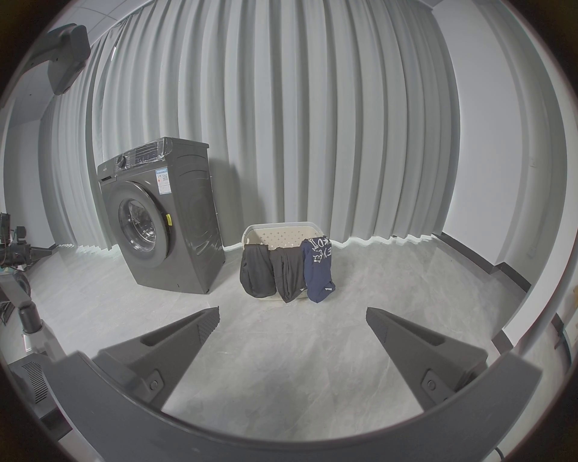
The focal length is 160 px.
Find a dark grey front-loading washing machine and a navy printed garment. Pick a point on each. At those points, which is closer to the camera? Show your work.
Dark grey front-loading washing machine: pixel (160, 213), depth ≈ 56.9 cm
Navy printed garment: pixel (318, 267), depth ≈ 64.1 cm
Compare the depths: 56.9 < 64.1
Closer: dark grey front-loading washing machine
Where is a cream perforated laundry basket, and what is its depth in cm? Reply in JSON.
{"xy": [278, 230], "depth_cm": 89.2}
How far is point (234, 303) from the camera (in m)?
0.777
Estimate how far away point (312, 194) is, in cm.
119.5
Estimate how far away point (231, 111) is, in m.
0.891
